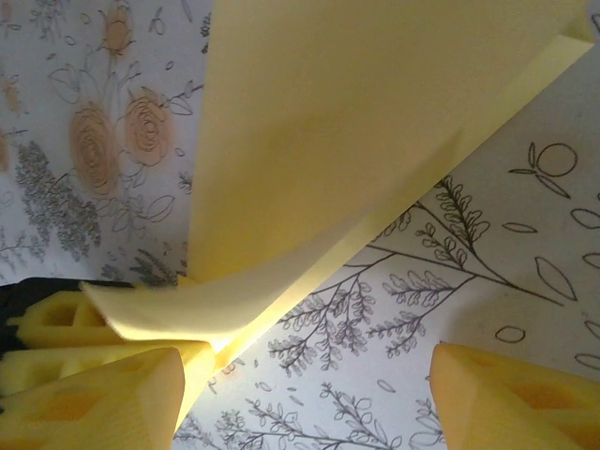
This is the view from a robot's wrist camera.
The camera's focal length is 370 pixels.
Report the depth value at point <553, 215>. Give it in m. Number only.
0.077

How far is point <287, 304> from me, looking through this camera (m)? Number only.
0.119

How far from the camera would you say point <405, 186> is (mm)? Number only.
90

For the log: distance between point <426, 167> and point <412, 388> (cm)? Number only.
6.3

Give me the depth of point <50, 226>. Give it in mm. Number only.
205

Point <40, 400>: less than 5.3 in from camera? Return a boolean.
true

